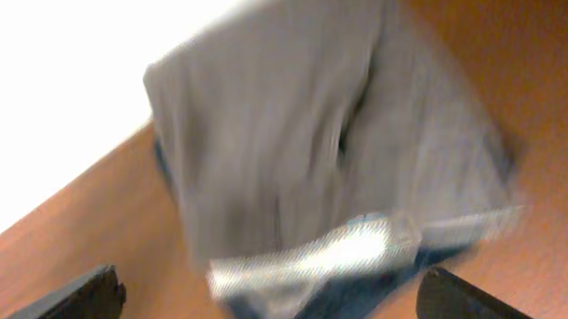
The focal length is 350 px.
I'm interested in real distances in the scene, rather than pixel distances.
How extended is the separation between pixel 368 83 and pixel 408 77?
27 millimetres

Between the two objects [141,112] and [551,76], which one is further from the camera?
[141,112]

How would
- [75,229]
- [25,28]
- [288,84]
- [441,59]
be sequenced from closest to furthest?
[441,59]
[288,84]
[25,28]
[75,229]

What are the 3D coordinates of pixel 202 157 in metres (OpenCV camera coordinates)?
(-0.063, -0.002, 0.269)

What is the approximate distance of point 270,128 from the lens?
0.860 feet

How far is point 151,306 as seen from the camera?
350 mm

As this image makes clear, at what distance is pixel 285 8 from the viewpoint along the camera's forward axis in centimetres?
26.6

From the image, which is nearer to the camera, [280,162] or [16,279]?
[280,162]

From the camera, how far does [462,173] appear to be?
22.7 cm

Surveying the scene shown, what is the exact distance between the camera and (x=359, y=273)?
0.264m

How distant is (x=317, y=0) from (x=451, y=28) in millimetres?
131

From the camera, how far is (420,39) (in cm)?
23.4

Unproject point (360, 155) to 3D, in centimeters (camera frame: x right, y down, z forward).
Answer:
(5.2, -0.3, 24.0)

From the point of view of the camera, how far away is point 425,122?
0.226 metres

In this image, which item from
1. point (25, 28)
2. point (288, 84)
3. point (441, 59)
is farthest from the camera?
point (25, 28)

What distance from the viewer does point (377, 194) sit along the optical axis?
0.757ft

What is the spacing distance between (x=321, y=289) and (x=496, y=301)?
20.5cm

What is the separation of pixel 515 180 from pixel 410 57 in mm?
122

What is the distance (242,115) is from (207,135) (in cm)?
3.2

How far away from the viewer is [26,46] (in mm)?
308

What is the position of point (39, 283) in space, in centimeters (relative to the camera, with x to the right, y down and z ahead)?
(-30.6, 15.5, 42.0)

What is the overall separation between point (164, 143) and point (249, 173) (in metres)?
0.082

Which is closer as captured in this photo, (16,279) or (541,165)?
(541,165)
